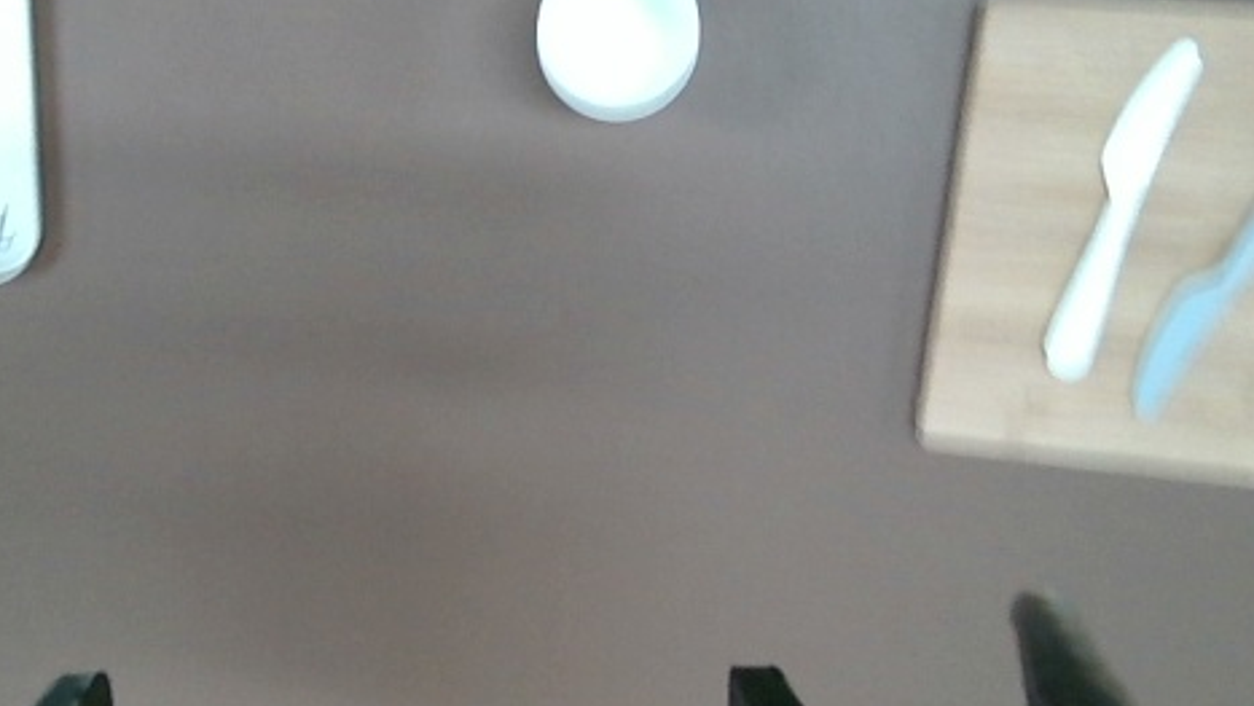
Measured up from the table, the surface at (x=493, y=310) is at 0.000 m.
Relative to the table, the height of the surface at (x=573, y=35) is 0.045 m.
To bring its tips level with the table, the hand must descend 0.444 m.
